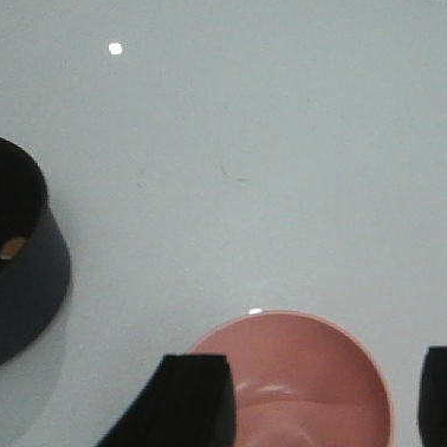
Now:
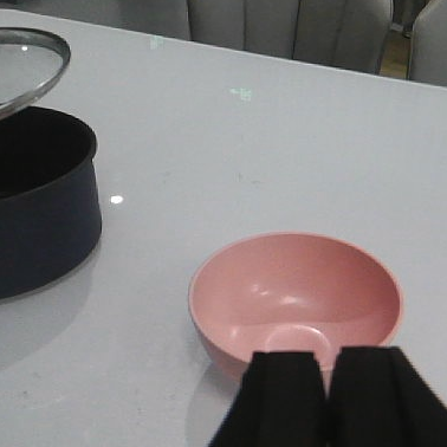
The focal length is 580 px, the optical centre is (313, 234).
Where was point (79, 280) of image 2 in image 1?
[51, 342]
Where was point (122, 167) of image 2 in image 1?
[89, 161]
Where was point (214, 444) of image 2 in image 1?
on the gripper
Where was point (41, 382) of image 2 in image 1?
out of view
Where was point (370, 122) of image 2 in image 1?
[371, 67]
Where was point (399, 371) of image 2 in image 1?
on the gripper
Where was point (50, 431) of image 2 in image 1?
out of view
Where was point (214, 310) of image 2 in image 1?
hidden
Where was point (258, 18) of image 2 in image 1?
out of view
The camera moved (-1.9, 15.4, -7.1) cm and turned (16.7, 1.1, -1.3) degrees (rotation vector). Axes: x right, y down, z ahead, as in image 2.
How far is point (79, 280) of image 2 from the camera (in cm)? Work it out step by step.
Same point in image 1: (51, 342)
Lens distortion: small
Corrected for the turn = (51, 342) rotated by (-16.7, -1.1, 1.3) degrees = (4, 528)
Disparity in y = 528 - 280 = 248 px
Pixels from centre = 528 - 234 = 294 px
Depth = (focal length · move down - pixels from centre · move ahead) / disparity = (580 · 15.4 - 294 · (-7.1)) / 248 = (8932 - (-2087.4)) / 248 = 11019.4 / 248 = 44.4 cm
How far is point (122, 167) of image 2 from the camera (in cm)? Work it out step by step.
Same point in image 1: (89, 161)
Lens distortion: small
Corrected for the turn = (89, 161) rotated by (-16.7, -1.1, 1.3) degrees = (75, 326)
Disparity in y = 326 - 167 = 159 px
Pixels from centre = 326 - 234 = 92 px
Depth = (focal length · move down - pixels from centre · move ahead) / disparity = (580 · 15.4 - 92 · (-7.1)) / 159 = (8932 - (-653.2)) / 159 = 9585.2 / 159 = 60.3 cm
